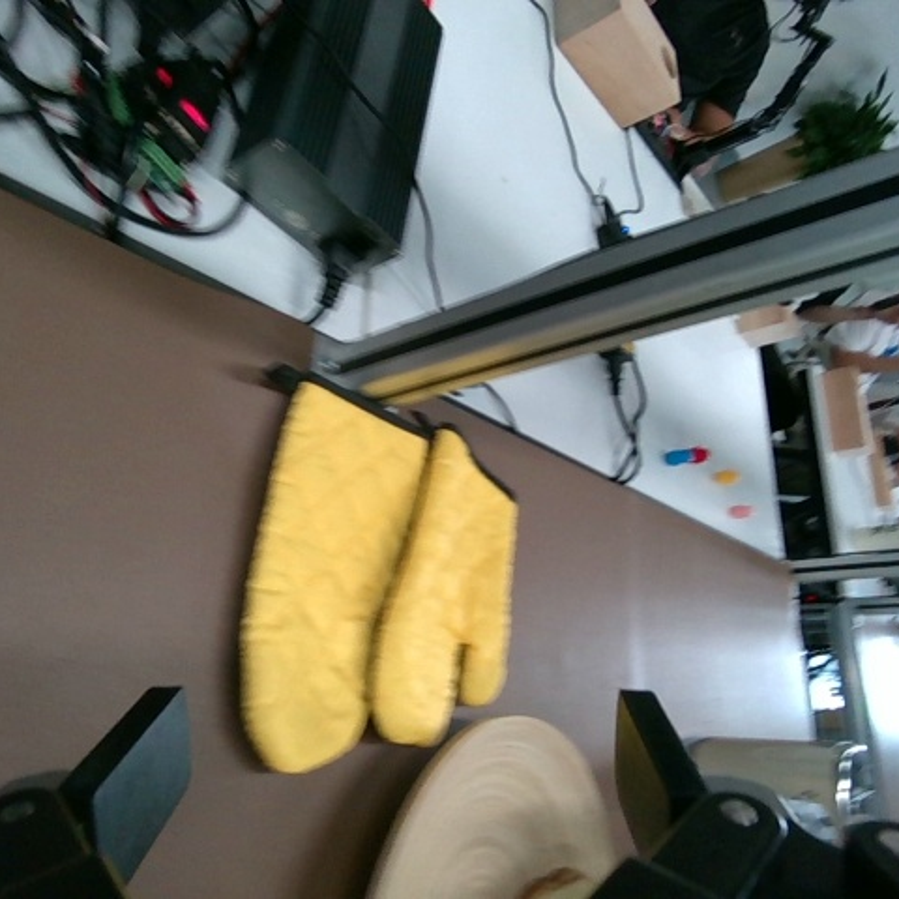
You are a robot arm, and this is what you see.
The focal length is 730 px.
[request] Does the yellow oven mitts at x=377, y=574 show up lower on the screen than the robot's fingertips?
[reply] No.
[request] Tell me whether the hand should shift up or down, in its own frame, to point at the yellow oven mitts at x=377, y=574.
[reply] Go down.
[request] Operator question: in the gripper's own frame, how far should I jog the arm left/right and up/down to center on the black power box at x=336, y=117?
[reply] Shift 6 cm to the left and 26 cm up.
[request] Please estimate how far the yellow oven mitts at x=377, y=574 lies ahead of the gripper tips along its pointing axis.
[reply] Approx. 31 cm.
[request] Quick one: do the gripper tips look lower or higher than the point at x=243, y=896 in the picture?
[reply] In the picture, the gripper tips appear higher than the point at x=243, y=896.
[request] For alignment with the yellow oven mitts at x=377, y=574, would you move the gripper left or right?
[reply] Left for the yellow oven mitts at x=377, y=574.
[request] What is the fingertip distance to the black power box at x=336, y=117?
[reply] Roughly 42 cm.
